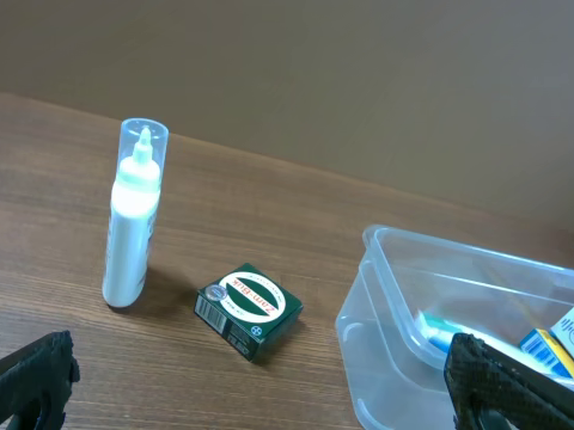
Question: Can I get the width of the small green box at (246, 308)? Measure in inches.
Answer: Approximately 2.6 inches.

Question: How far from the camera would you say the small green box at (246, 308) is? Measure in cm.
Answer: Approximately 29.7 centimetres.

